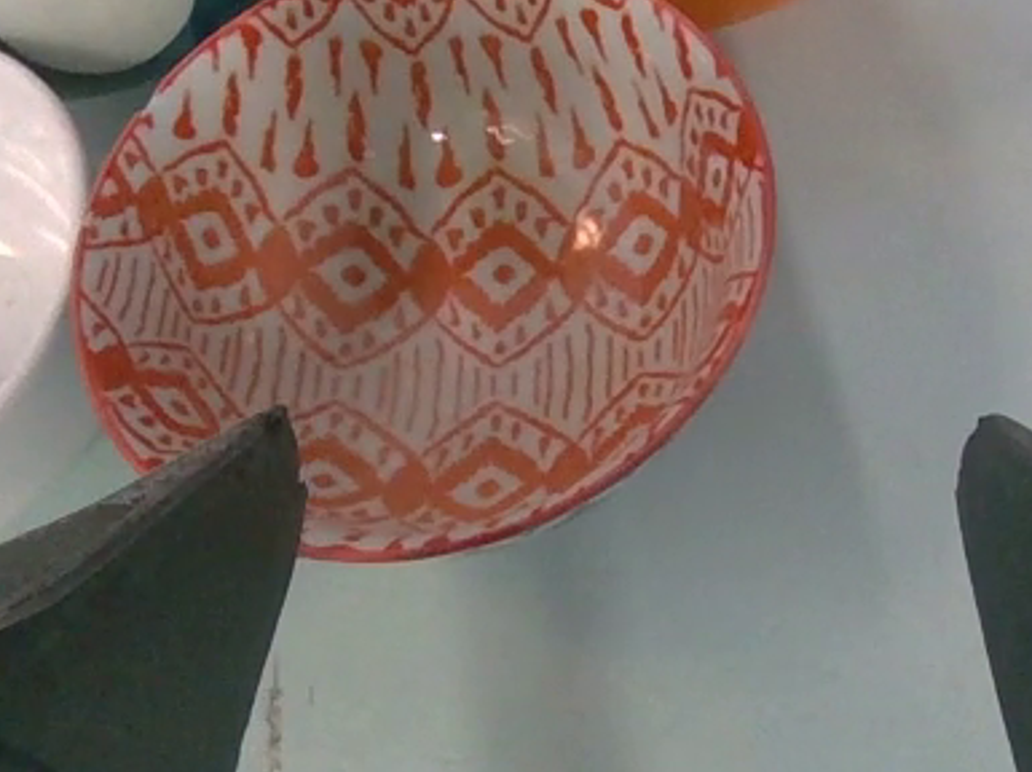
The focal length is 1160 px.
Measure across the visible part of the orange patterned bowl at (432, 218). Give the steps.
Actual size ≈ 11.6 cm
Edge pixels: (79, 254), (770, 254)
Size in the image = 770 - 79 = 691 px
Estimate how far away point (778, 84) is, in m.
0.27
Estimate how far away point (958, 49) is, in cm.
26.6
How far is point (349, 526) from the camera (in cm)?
19.6
